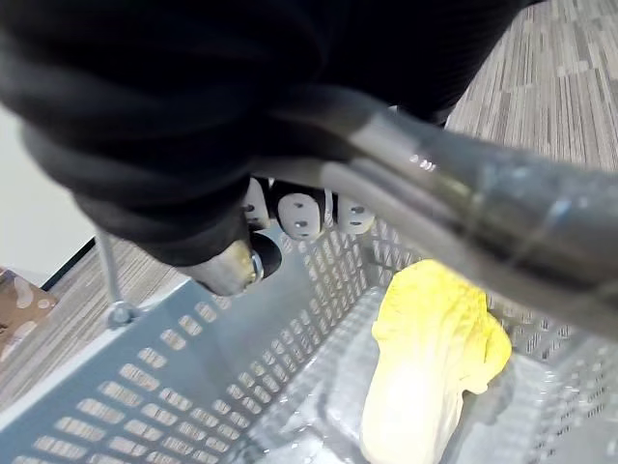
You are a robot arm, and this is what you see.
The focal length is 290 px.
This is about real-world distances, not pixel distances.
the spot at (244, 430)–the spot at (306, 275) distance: 0.16 m.
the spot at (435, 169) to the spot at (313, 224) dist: 0.05 m.
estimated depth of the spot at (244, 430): 0.28 m.
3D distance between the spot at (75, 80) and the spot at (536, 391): 0.33 m.
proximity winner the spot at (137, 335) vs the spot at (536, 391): The spot at (137, 335).
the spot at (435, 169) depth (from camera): 0.06 m.
